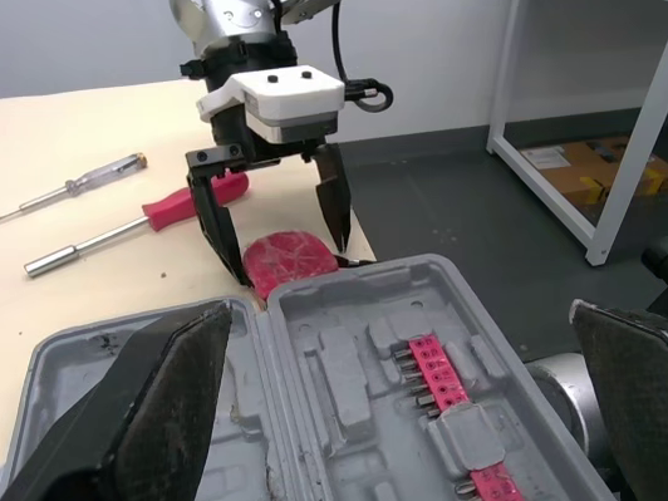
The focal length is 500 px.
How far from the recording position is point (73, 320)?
0.307 meters

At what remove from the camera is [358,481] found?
216mm

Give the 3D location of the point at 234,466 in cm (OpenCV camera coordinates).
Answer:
(-4.6, 10.0, 22.4)

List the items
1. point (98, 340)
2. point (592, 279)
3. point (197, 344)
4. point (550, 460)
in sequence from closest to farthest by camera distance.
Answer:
point (197, 344)
point (550, 460)
point (98, 340)
point (592, 279)

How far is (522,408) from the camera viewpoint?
234 millimetres

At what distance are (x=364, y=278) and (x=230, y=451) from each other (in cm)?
12.5

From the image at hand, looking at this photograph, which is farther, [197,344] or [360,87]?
[360,87]

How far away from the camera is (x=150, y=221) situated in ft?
1.221

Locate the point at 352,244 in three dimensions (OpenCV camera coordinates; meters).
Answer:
(0.014, -0.004, 0.354)

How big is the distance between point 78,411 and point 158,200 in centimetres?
36.8

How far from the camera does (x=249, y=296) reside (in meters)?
0.316

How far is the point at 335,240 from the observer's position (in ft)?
1.126

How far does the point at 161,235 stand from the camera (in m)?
0.373

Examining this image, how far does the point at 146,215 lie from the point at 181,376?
326 mm

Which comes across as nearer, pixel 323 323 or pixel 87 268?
pixel 323 323

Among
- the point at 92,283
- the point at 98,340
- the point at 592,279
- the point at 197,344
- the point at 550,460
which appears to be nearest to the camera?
the point at 197,344

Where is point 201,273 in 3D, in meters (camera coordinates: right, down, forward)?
(-0.089, 0.016, 0.338)

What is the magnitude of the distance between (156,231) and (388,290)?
0.187m

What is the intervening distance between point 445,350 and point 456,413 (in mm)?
41

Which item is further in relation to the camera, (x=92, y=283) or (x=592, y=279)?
(x=592, y=279)

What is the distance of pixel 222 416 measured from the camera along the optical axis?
24.4cm

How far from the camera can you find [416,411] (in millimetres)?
243
